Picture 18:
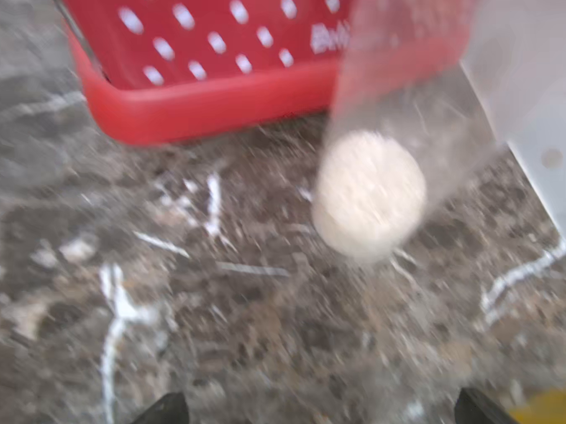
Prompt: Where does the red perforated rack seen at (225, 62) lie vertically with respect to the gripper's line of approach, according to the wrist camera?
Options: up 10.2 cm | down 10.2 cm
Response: up 10.2 cm

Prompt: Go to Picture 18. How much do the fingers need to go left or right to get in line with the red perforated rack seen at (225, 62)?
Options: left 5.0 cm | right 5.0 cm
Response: left 5.0 cm

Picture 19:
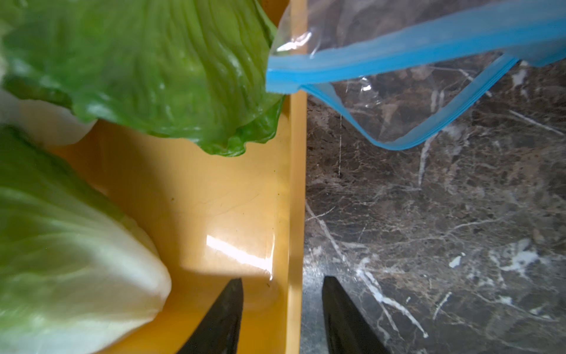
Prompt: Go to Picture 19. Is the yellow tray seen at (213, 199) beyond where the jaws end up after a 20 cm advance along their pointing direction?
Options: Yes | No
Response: No

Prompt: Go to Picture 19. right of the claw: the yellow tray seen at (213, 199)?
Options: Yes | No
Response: No

